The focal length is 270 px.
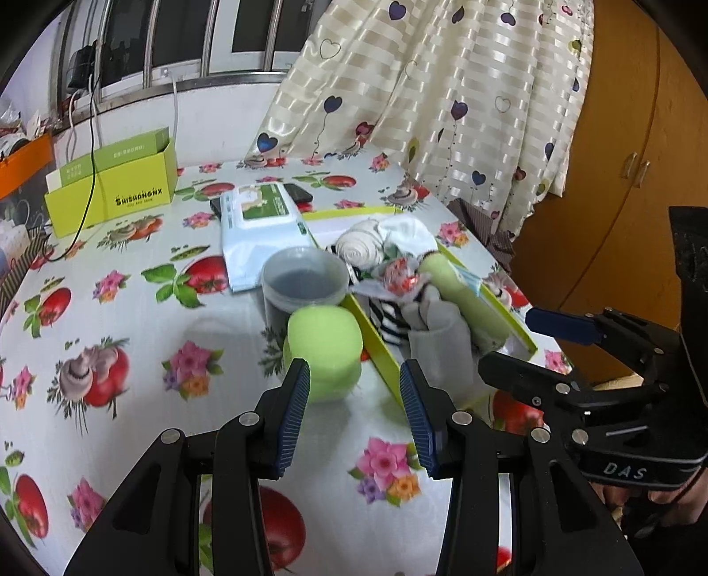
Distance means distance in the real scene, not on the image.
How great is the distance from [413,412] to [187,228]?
0.376m

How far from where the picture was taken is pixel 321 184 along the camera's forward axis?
1.638ft

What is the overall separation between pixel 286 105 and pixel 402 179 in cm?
30.4

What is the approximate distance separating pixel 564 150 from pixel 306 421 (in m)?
1.056

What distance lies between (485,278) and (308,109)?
490 millimetres

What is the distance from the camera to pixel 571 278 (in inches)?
29.45

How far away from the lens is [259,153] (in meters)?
0.536

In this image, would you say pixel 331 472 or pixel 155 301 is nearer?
pixel 331 472

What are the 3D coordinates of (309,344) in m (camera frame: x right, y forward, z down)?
(-0.026, 0.163, 0.029)

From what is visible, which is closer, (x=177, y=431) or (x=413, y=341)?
(x=177, y=431)

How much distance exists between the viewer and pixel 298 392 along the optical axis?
101 mm

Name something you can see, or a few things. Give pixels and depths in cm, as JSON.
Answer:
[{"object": "green lidded jar", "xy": [325, 341], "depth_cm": 16.7}, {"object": "flowered tabletop", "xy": [133, 310], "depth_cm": 21.7}, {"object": "grey tub", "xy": [303, 284], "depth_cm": 21.1}]

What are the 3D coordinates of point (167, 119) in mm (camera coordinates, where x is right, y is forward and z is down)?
(-404, 394, -387)

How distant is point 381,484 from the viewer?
0.518 ft

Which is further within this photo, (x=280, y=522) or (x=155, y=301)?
(x=155, y=301)

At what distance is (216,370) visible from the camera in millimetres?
199

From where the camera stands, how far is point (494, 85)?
0.512 m

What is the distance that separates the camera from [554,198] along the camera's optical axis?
0.738m
